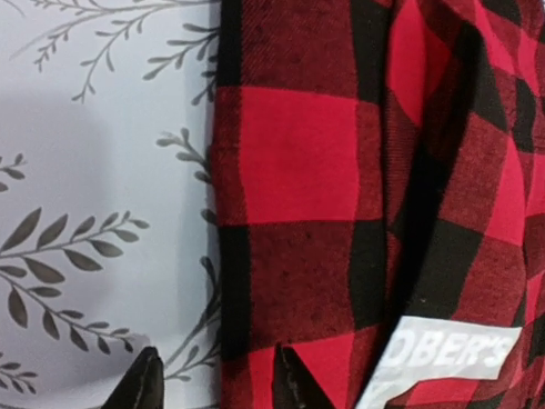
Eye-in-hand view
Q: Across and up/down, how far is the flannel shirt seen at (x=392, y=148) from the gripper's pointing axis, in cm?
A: 5.6 to the right, then 4.5 up
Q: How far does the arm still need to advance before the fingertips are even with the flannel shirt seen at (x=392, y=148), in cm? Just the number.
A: 4.4
